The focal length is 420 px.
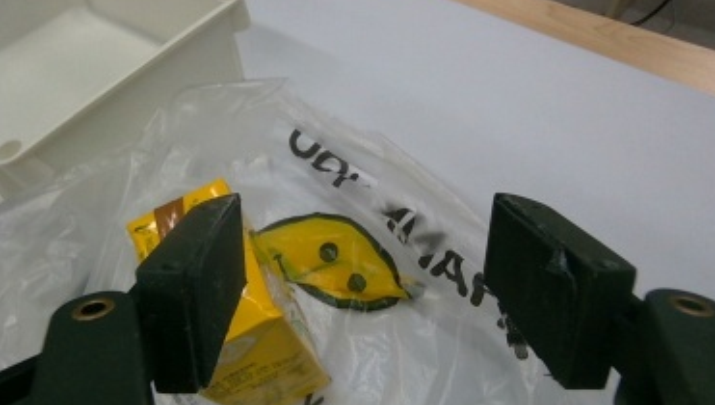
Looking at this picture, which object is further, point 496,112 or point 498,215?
point 496,112

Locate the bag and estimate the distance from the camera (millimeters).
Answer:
[359, 269], 244 millimeters

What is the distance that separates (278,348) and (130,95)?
0.651 ft

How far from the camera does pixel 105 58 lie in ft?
1.312

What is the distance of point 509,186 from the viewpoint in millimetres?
273

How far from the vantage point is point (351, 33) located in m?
0.383

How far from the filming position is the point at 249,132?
26.9 cm

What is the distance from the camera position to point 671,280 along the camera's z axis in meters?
0.231

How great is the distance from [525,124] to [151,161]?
10.00 inches

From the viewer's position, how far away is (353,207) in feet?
0.892

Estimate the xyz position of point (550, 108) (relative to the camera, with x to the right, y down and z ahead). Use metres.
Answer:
(0.139, -0.067, 0.308)

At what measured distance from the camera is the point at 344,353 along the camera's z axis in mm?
220

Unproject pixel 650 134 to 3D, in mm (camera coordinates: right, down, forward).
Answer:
(196, -46, 287)

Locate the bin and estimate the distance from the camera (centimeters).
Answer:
(79,66), 39.7 centimeters

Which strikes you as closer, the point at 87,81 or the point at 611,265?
the point at 611,265

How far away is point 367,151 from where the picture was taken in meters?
0.228

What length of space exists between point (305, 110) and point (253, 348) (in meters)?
0.152

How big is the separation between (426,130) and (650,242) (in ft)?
0.501

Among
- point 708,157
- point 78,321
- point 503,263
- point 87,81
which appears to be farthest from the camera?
point 87,81
